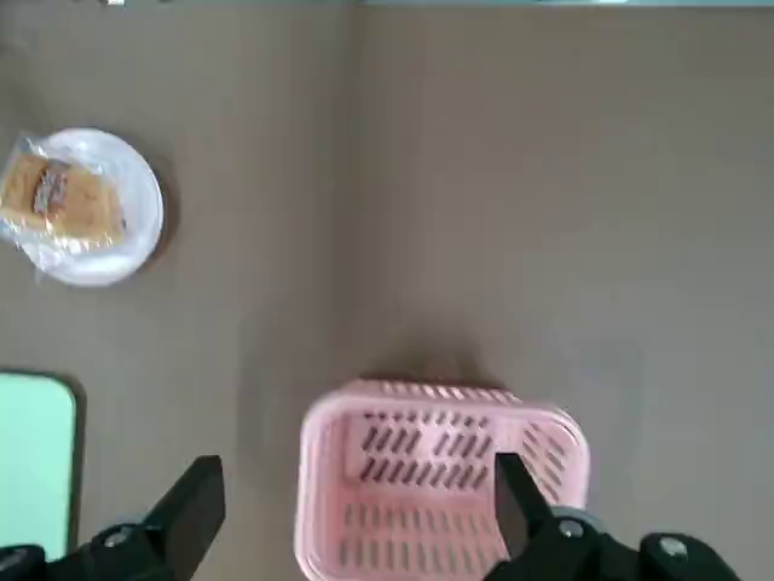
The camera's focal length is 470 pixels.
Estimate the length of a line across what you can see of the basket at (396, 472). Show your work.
Physical span ≈ 27.8 cm
Edge pixels: (299, 480), (587, 480)
Span in pixels = 587 − 299 = 288 px
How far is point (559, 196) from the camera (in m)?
0.571
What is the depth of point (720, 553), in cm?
60.8
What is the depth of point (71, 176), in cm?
51.8
